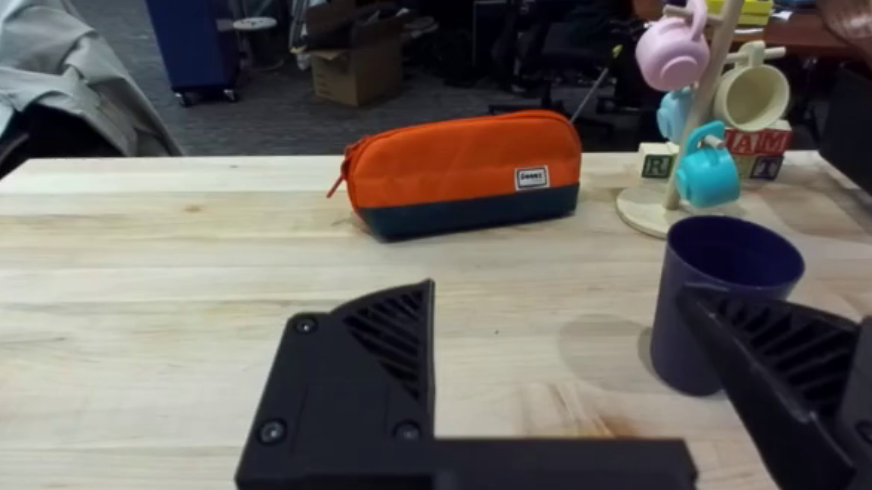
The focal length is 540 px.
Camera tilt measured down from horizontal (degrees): 35
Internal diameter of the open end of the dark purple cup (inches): 2.7
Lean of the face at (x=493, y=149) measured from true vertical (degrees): 18
